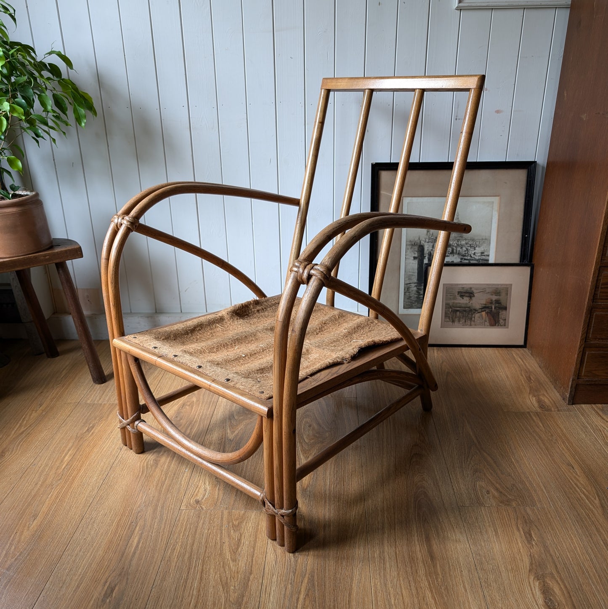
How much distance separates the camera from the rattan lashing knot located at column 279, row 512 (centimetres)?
About 155.2 cm
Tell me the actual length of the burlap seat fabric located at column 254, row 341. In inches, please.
About 22.0 in
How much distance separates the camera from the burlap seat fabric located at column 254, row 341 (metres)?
About 1.723 m
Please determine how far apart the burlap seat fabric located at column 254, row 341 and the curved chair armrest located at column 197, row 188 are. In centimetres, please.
About 35.2 cm
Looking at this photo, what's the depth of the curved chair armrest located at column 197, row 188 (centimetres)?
About 176.8 cm
